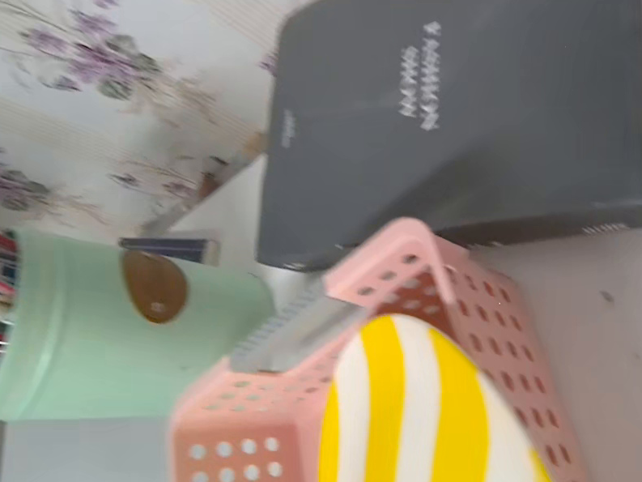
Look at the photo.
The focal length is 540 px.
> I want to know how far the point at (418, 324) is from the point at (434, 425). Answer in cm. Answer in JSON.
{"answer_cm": 3.6}
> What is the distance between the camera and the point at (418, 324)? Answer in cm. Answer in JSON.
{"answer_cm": 21.0}
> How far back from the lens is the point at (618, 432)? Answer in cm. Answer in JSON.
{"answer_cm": 21.7}
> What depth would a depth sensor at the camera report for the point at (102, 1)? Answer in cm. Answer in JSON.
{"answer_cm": 44.0}
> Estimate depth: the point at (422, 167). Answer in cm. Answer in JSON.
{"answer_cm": 29.1}
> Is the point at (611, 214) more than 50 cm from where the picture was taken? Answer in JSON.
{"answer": false}
